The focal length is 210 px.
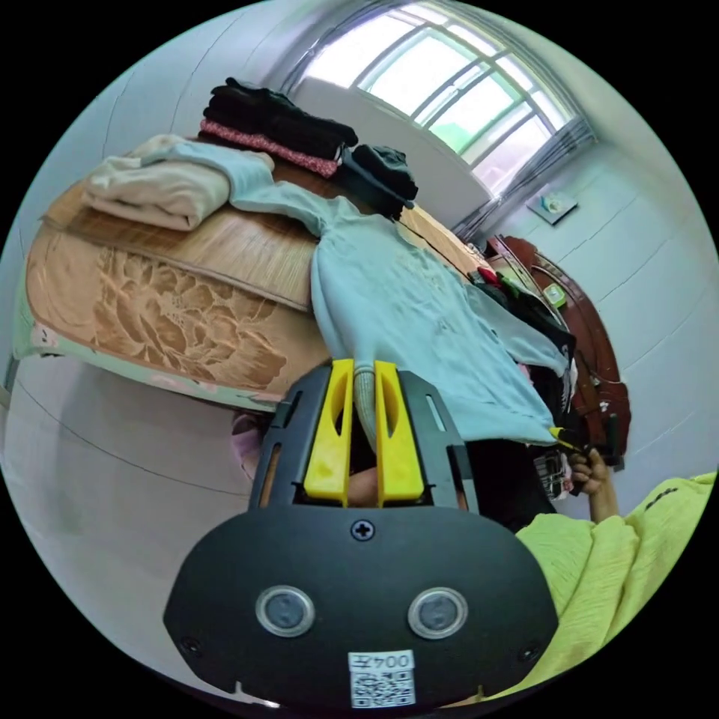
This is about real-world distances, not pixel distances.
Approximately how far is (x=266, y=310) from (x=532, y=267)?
289.8cm

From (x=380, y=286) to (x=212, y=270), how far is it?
361 mm

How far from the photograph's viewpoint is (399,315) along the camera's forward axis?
46.5cm

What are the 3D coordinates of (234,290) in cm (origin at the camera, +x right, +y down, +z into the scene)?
(-19.6, -11.6, 27.8)

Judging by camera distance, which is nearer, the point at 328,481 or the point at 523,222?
the point at 328,481

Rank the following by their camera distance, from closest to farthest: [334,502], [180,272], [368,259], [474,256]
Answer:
1. [334,502]
2. [180,272]
3. [368,259]
4. [474,256]

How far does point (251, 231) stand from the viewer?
341 mm

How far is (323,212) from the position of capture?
1.733 ft

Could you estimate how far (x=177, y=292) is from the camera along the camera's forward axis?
235 millimetres

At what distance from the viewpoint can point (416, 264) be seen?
727 millimetres

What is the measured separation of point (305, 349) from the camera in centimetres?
35.2

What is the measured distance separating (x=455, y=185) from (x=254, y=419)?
3540mm

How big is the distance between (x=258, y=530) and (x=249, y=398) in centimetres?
43.9

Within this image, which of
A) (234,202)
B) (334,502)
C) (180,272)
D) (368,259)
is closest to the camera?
(334,502)

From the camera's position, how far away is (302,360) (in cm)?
36.0

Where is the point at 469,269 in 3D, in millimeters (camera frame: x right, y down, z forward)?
(852, -748, 1432)

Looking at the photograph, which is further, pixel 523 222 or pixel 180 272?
pixel 523 222

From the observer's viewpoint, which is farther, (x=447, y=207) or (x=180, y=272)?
(x=447, y=207)

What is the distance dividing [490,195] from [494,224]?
48.8cm

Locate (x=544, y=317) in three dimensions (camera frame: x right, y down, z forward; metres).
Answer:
(0.980, -0.257, 0.855)

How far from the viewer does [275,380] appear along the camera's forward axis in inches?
14.81

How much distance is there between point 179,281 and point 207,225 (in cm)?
14.6

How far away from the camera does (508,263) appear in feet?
6.653
